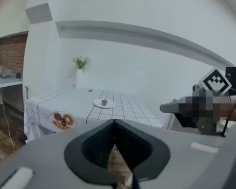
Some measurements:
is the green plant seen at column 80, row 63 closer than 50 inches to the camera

yep

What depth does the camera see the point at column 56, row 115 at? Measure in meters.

Looks like 0.395 meters.

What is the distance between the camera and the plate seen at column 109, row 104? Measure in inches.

Maybe 23.7 inches.

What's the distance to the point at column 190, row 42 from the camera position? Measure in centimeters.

About 76.1 centimeters from the camera.

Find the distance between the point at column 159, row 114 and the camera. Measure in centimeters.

Maybe 109.7 centimeters.

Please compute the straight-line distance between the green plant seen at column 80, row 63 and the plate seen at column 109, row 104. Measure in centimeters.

Estimated: 51.5 centimeters.

